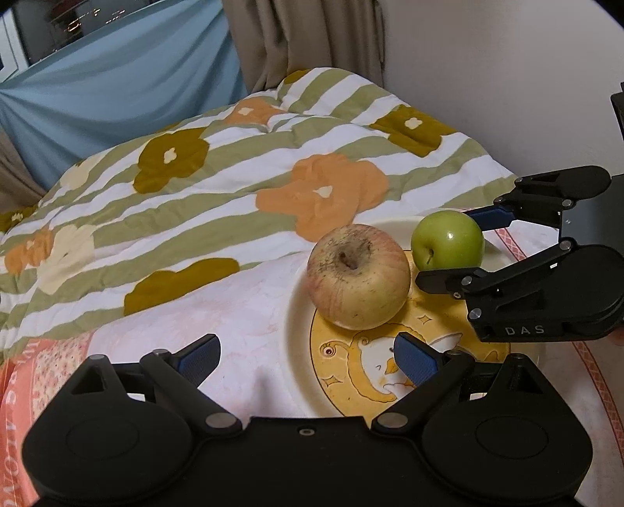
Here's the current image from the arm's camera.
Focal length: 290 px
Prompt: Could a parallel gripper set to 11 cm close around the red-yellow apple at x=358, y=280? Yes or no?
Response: yes

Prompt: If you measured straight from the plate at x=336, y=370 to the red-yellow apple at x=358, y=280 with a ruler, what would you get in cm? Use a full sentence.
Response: Taking depth into account, the plate at x=336, y=370 and the red-yellow apple at x=358, y=280 are 7.1 cm apart.

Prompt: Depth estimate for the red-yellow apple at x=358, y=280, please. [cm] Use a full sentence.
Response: The red-yellow apple at x=358, y=280 appears at a camera distance of 17.4 cm.

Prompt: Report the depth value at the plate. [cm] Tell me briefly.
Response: From the lens, the plate is about 19.9 cm away.

